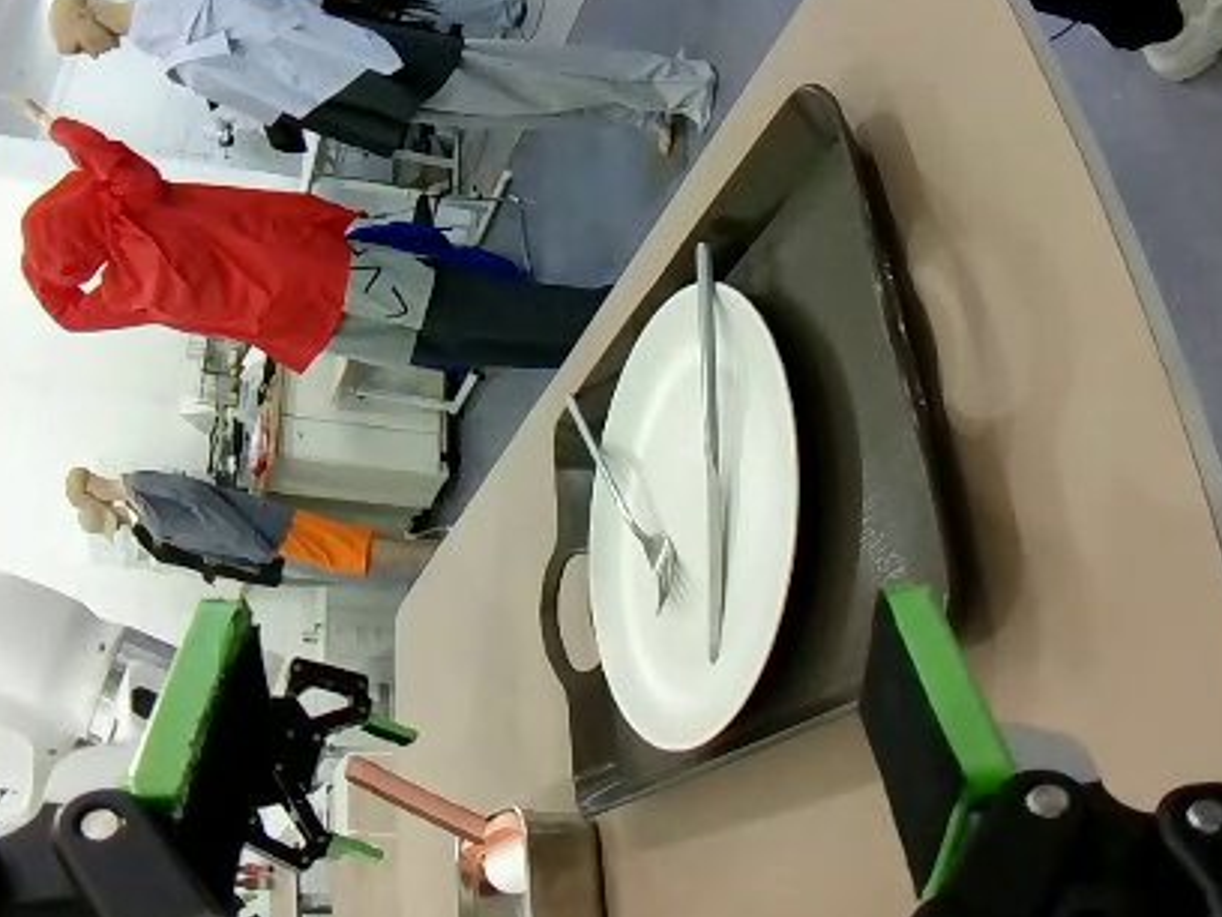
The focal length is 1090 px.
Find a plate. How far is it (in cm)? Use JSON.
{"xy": [690, 528], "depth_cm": 60.2}
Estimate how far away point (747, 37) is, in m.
2.542
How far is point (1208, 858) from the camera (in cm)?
8.0
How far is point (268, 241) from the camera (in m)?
2.594
